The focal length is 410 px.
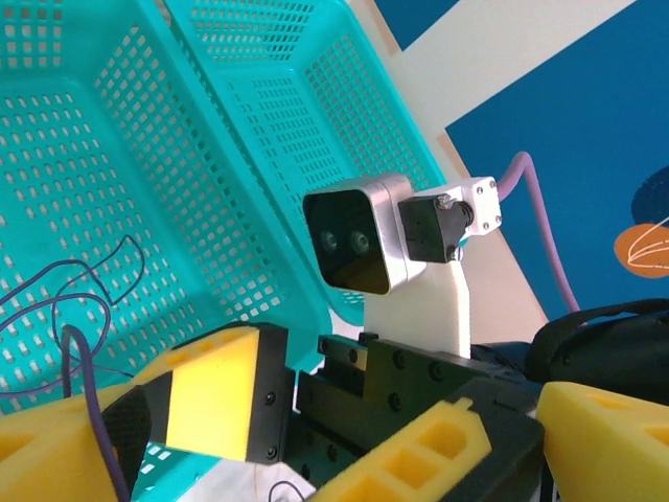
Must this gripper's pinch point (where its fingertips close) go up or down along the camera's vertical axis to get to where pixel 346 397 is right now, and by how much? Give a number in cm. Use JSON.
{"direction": "down", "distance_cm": 2.4}

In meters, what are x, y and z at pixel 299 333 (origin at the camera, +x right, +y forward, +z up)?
(-0.028, 0.321, -0.064)

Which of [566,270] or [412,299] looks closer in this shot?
[412,299]

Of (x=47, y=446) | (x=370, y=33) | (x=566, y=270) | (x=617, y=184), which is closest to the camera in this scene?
(x=47, y=446)

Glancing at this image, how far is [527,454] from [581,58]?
46.0cm

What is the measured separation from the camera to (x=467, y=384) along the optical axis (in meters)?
0.10

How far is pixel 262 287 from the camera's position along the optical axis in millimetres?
338

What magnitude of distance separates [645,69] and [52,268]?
541mm

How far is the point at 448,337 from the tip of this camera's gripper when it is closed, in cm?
6.7

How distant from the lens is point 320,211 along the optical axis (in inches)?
6.18

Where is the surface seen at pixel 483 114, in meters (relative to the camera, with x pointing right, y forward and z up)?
(0.176, 0.486, 0.161)

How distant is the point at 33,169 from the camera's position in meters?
0.32

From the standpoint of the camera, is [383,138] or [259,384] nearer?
[259,384]

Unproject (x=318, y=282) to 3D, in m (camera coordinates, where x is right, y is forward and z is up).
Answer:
(-0.013, 0.330, -0.026)

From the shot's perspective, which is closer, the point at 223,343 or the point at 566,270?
the point at 223,343

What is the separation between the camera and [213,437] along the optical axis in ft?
0.54

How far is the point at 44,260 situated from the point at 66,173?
77mm

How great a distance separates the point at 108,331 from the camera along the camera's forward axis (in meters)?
0.31

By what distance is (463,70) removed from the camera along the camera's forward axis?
0.48 meters

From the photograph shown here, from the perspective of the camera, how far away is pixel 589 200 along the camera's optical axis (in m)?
0.45

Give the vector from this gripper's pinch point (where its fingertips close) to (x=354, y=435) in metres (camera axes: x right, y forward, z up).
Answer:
(0.006, 0.066, -0.037)

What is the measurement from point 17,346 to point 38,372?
0.073 feet

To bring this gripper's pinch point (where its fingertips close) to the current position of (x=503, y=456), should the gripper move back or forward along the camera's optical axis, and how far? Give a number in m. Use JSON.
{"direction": "back", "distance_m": 0.021}

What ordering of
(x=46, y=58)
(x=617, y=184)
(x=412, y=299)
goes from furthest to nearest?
(x=617, y=184)
(x=46, y=58)
(x=412, y=299)

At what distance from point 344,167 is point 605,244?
324mm

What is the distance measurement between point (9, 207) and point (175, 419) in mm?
248

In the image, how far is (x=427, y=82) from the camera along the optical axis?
0.51 m
